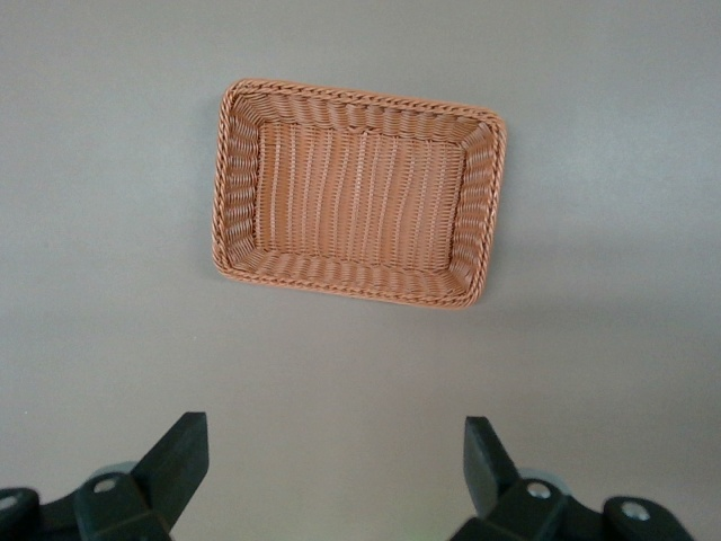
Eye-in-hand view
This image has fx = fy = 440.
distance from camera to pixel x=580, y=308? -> ~60.5 centimeters.
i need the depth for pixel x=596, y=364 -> ~61.8 centimeters.
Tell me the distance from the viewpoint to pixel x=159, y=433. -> ~65.4 centimeters.
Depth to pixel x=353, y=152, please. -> ~57.7 centimeters.
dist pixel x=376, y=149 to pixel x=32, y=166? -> ~47.4 centimeters.
